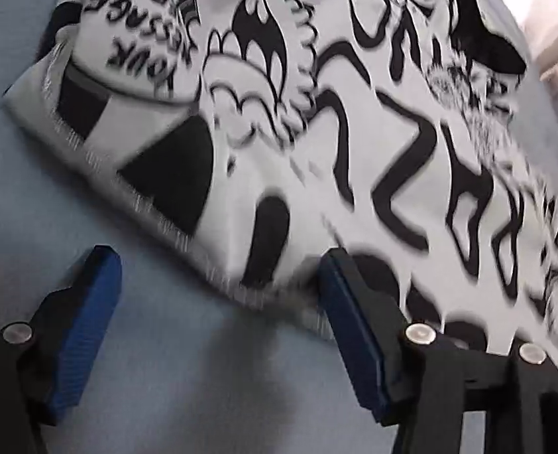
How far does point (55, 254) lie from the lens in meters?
0.11

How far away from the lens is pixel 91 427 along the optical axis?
0.10m

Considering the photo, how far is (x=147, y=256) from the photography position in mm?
129

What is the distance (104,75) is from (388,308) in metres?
0.10

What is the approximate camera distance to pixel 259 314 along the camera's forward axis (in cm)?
15.1

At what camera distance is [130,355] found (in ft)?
0.38

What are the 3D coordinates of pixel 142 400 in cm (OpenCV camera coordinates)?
(-3.9, 5.5, 11.4)

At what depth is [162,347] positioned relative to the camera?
0.12m

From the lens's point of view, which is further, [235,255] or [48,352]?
[235,255]

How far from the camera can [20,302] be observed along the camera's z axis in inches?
3.87

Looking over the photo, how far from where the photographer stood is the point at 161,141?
11.3 centimetres

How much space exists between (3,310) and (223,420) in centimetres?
7.9

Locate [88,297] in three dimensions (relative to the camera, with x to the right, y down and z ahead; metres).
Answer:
(-0.045, 0.019, 0.091)

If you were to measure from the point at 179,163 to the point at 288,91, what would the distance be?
3.33 inches

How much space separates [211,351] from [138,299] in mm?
31

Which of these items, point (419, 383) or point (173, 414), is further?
point (173, 414)

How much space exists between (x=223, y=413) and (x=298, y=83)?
146 millimetres

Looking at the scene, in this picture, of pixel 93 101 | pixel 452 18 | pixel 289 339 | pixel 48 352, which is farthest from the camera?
pixel 452 18

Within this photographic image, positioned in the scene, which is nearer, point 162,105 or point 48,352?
point 48,352

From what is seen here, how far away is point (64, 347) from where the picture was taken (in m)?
0.07

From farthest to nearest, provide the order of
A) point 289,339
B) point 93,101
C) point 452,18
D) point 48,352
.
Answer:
point 452,18
point 289,339
point 93,101
point 48,352

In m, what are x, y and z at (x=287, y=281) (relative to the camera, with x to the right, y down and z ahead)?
(0.003, 0.018, 0.134)

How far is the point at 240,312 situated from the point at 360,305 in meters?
0.06
